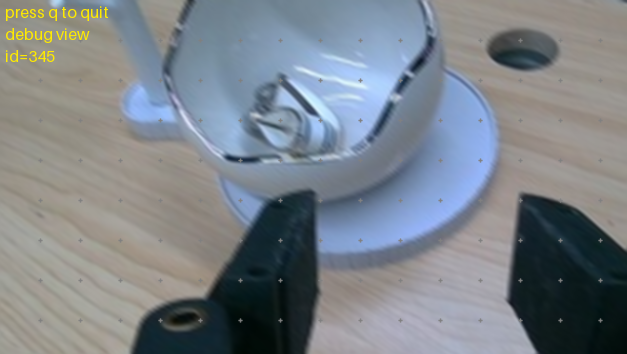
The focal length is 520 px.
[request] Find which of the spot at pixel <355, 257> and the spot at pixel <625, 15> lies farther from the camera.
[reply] The spot at pixel <625, 15>
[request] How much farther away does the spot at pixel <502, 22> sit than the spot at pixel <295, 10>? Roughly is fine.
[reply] 80 millimeters
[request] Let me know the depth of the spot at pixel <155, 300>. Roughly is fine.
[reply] 280 millimeters
